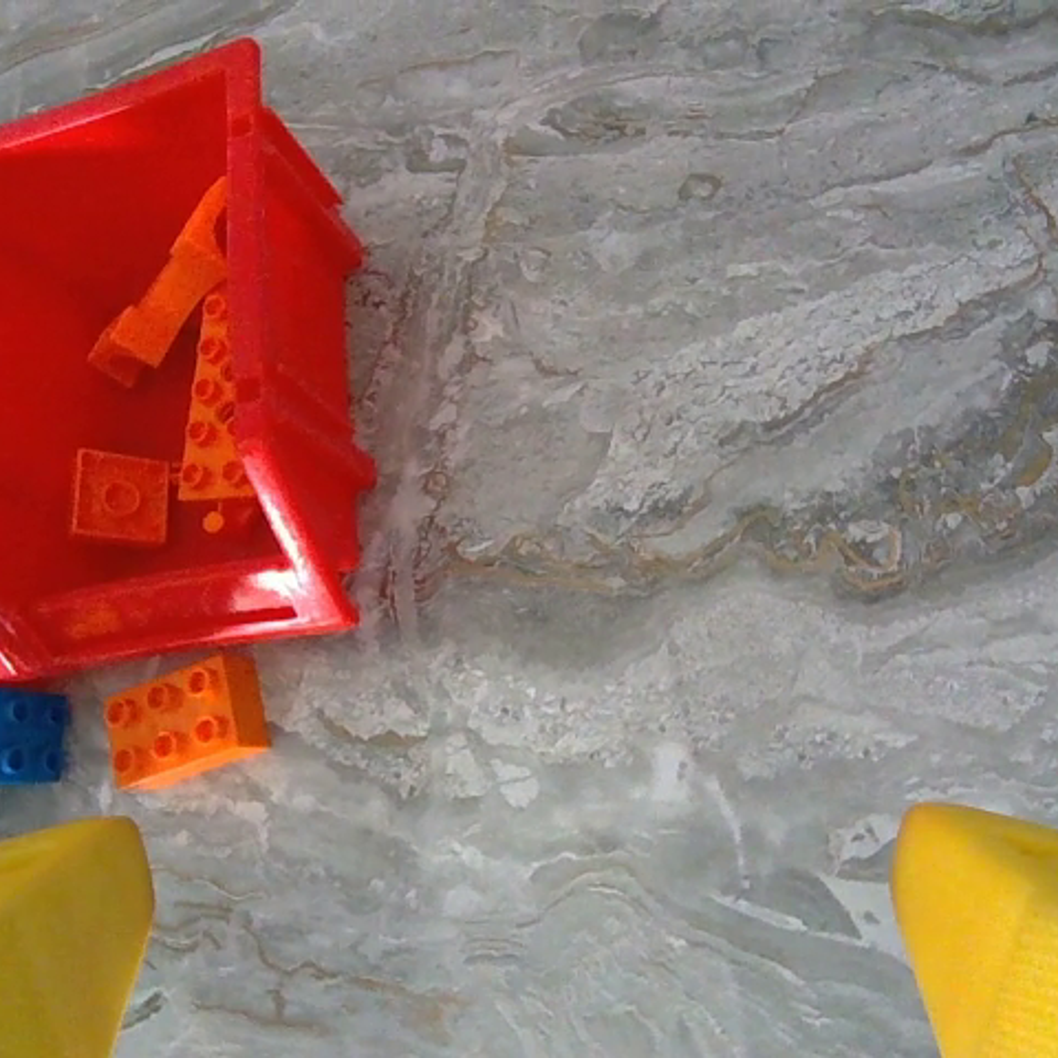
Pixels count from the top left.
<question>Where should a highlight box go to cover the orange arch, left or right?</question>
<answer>Left</answer>
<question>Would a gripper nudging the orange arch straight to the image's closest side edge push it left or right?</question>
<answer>Left</answer>
